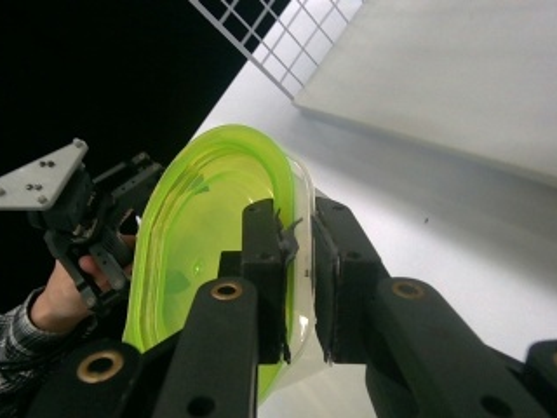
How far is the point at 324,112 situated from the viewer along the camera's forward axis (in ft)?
1.063

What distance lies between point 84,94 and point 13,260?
568 millimetres

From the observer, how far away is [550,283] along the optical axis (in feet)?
0.581

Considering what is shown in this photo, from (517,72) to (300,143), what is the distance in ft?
0.583

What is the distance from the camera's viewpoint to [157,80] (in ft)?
3.499

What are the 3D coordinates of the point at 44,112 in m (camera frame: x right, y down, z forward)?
(-0.630, -0.260, 0.982)

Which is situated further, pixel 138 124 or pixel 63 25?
pixel 138 124

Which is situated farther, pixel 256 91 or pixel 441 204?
pixel 256 91

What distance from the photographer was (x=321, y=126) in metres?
0.344

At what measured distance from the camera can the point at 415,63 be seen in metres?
0.276

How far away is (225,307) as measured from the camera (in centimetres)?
6.7

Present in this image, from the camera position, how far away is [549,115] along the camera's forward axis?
0.196 meters

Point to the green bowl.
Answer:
(197, 235)

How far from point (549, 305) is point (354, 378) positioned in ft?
0.341

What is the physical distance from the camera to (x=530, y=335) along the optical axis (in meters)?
0.173

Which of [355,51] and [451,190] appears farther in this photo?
[355,51]

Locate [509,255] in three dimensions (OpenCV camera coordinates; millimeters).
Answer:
(115, 23, 194)

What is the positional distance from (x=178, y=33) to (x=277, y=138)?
0.821 meters
